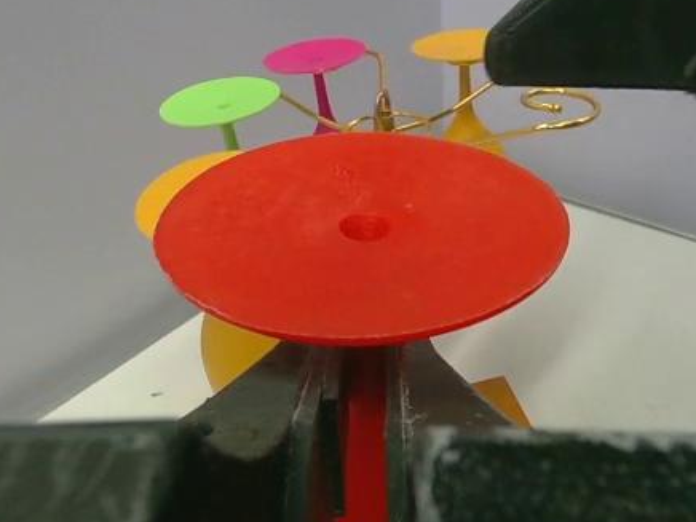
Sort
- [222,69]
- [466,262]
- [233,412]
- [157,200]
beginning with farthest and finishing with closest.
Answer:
[222,69] > [157,200] > [466,262] > [233,412]

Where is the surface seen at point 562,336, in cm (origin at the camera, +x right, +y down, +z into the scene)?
(23.3, 8.1, 66.5)

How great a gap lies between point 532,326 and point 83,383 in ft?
1.643

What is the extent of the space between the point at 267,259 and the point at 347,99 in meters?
0.809

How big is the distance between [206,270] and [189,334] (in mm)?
663

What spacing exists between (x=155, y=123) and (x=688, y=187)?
0.684 metres

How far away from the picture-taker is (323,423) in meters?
0.076

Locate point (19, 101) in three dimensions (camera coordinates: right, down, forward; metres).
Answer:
(-0.292, -0.143, 0.572)

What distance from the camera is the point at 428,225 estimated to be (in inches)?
4.45

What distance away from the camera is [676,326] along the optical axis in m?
0.656

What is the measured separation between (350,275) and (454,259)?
0.018 m

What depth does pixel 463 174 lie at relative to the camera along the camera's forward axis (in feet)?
0.422

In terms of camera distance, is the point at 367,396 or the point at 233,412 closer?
the point at 233,412

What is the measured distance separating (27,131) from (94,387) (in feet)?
0.893

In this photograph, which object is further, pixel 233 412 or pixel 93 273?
pixel 93 273

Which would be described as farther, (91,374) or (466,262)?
(91,374)

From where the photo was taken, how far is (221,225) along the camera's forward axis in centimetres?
11.5

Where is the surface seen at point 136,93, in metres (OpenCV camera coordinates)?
(-0.216, -0.172, 0.650)

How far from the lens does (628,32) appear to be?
15.2cm

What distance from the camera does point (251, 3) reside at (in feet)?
2.322

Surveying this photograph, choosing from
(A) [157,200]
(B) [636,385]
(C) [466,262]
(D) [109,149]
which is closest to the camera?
(C) [466,262]

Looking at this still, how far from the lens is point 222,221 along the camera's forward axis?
11.6cm

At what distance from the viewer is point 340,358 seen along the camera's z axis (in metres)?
0.104
